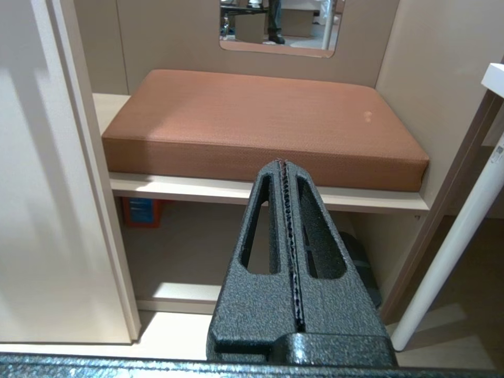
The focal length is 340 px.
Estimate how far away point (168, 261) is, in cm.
100.5
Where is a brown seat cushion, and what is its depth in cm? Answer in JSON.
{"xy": [206, 124], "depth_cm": 75.1}
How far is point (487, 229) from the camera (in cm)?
132.4
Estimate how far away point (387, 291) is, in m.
0.890
